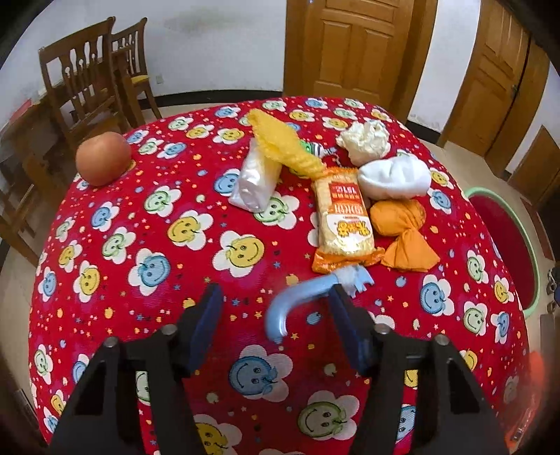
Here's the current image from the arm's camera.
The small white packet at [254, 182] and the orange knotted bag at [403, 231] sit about 4.7 inches from each other.
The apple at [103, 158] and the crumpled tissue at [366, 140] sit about 11.0 inches from each other.
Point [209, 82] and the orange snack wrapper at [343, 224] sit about 71.6 inches from each other.
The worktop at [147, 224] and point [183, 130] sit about 6.5 inches from each other.
